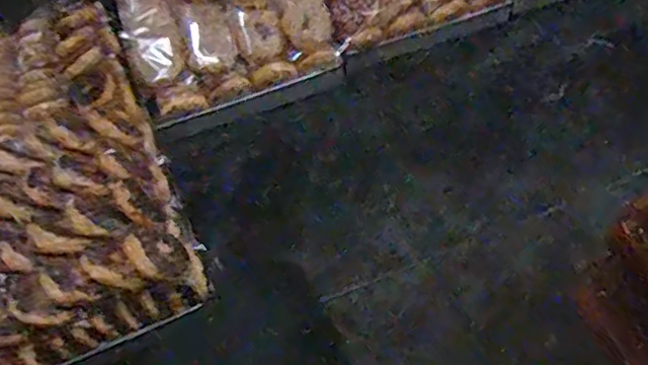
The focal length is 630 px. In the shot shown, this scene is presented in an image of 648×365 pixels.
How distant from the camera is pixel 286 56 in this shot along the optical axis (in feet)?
4.115

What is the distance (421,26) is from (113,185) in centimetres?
70.2

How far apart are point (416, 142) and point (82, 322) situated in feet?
2.220

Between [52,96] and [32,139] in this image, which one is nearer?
[32,139]

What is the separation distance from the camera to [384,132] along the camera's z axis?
1.262 metres

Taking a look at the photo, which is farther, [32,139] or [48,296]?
[32,139]

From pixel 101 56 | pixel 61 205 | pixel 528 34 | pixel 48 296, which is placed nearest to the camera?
pixel 48 296

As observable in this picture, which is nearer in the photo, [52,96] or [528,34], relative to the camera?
[52,96]

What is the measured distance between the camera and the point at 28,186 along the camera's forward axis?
1.015 metres

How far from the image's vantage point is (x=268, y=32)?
1.241 meters

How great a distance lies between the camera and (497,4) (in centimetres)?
136.6

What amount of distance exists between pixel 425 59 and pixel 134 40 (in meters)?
0.602

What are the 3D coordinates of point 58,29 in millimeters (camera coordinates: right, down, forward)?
(-552, -317, 1319)

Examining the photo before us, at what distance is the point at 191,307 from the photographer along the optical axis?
1029mm

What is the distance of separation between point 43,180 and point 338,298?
0.533 metres

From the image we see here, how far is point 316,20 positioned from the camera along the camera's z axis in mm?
1268

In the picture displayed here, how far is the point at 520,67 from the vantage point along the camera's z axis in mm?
1366

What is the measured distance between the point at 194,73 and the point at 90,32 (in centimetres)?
26.2

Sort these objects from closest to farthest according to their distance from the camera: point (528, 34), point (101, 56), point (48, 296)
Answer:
point (48, 296)
point (101, 56)
point (528, 34)

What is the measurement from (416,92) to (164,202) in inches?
23.32

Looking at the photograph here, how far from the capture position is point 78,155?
1075 mm

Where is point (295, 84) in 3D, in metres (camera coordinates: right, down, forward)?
(-0.059, -0.199, 1.284)

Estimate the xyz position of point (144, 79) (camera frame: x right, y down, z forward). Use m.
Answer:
(-0.352, -0.202, 1.241)
